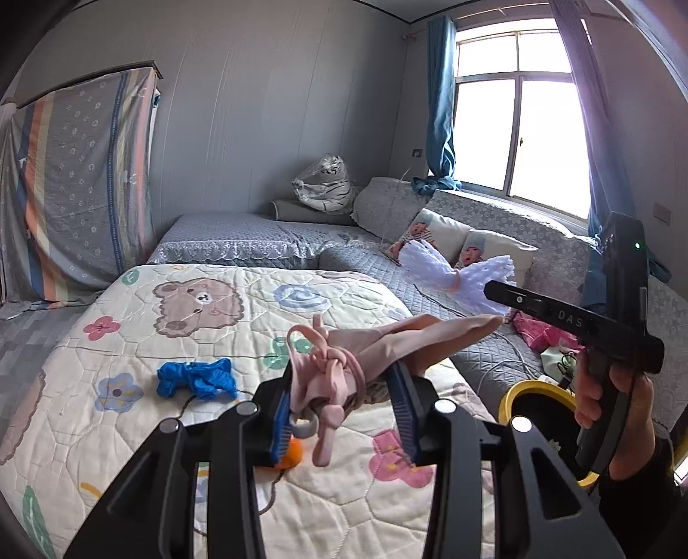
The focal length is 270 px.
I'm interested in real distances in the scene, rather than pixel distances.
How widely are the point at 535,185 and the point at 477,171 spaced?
0.521 meters

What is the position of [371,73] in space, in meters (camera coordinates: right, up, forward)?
(0.271, 2.204, 1.976)

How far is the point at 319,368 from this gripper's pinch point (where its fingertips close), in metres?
0.025

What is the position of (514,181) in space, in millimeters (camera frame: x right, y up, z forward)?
(1238, 806, 1504)

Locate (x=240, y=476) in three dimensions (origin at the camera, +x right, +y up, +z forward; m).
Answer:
(-0.025, -0.045, 0.049)

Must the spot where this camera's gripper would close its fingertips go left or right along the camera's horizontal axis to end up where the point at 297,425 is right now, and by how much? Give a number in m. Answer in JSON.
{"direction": "left", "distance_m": 0.018}

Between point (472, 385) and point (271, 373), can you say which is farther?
point (472, 385)

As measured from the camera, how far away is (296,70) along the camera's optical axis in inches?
67.49

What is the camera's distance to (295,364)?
0.108 m

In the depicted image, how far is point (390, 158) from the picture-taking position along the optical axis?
2504 millimetres

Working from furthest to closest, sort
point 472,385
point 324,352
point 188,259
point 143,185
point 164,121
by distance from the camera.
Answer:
point 164,121 → point 143,185 → point 188,259 → point 472,385 → point 324,352

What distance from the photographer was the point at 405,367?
0.351 feet

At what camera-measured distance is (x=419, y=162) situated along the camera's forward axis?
2.124 meters

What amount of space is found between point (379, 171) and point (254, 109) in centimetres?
139.4

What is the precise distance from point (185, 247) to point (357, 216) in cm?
150.0

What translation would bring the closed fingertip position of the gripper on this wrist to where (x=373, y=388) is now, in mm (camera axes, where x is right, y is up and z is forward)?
(14, -11, -12)

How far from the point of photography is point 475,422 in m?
0.067

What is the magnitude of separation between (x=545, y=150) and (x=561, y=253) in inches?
37.03

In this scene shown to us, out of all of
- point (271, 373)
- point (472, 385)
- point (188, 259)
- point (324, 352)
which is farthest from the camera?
point (188, 259)

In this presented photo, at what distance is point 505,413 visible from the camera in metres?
0.341

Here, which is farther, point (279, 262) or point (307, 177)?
point (307, 177)

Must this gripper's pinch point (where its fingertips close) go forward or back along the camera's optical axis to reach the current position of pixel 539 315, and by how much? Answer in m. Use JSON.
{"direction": "forward", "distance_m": 0.030}

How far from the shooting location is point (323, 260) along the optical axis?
1.459m

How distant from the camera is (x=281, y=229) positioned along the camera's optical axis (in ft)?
5.747

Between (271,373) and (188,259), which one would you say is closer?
(271,373)

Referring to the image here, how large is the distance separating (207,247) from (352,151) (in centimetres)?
175.9

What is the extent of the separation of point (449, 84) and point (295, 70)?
133.6cm
